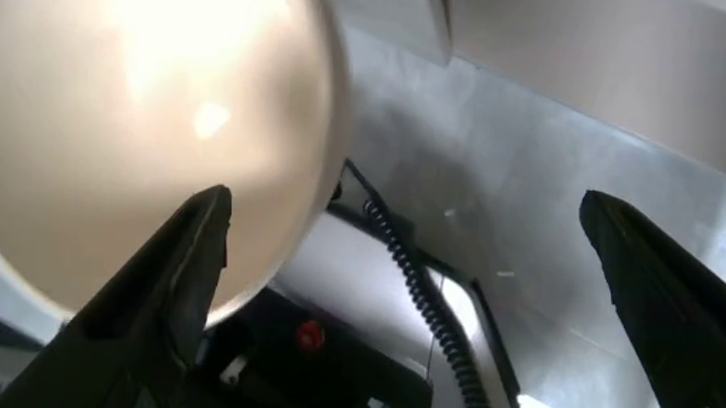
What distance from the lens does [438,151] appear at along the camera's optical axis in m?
0.660

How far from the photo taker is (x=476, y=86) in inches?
25.32

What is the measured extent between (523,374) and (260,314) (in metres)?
0.380

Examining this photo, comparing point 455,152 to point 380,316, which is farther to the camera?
point 455,152

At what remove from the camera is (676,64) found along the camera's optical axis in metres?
0.474

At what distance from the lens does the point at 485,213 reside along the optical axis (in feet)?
2.119

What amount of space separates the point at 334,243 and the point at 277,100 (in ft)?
0.899

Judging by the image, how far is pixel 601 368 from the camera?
2.002 feet

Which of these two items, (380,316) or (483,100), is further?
(483,100)

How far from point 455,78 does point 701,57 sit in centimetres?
28.4

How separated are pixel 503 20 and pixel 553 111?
16.6 centimetres

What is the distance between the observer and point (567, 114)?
0.617 m

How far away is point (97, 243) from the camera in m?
0.188

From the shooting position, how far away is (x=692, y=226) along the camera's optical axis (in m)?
0.578

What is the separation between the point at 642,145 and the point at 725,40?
15.8cm

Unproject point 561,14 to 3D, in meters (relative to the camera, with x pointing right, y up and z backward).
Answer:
(0.214, 0.203, -0.498)

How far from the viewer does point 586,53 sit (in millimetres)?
495

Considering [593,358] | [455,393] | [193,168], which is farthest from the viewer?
[593,358]

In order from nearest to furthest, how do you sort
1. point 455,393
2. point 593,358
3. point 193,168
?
point 193,168, point 455,393, point 593,358

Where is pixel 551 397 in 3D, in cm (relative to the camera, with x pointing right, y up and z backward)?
(26.0, -26.6, -62.8)

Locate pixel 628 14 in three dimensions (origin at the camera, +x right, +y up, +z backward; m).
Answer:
(0.277, 0.197, -0.482)

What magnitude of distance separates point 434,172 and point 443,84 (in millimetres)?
124
